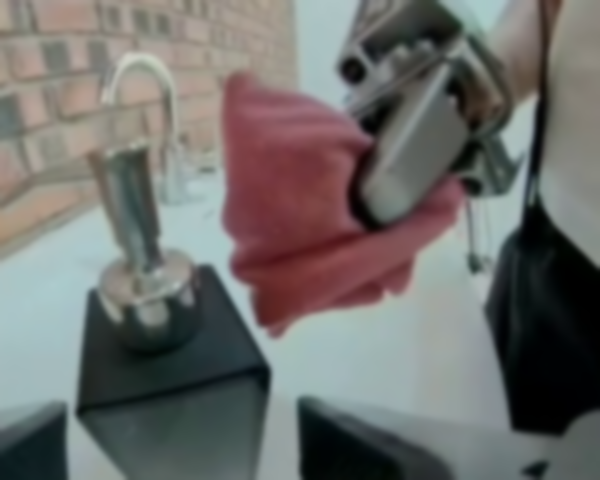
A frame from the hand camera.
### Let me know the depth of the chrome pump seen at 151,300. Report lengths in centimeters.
6.2 centimeters

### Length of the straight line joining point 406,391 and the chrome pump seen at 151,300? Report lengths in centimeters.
24.2 centimeters

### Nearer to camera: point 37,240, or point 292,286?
point 292,286

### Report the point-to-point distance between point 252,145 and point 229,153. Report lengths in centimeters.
1.3 centimeters

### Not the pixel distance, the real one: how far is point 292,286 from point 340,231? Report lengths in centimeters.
3.0 centimeters

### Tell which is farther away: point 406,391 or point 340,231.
point 406,391

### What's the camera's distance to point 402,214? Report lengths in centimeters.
13.4 centimeters

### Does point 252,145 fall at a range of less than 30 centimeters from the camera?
yes

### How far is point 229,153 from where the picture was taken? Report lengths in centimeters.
11.8 centimeters

